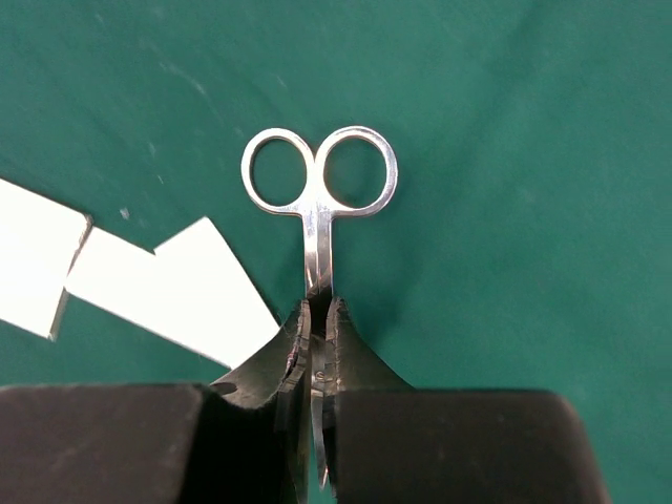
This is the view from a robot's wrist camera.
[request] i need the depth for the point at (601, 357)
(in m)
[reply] The camera is 0.162 m from the point at (601, 357).
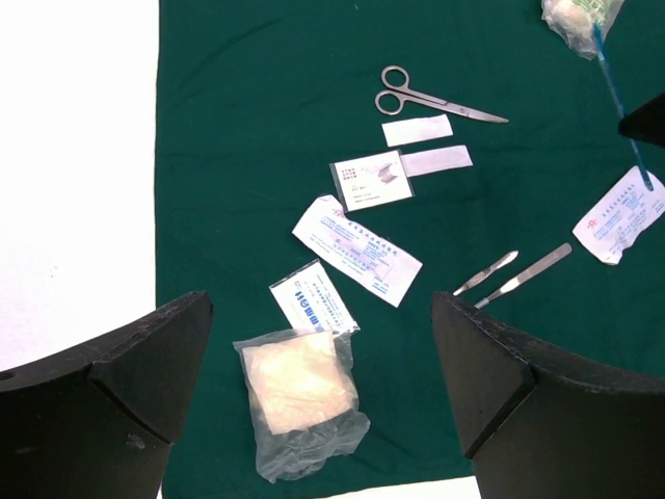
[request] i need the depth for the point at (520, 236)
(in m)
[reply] The camera is 0.368 m from the point at (520, 236).
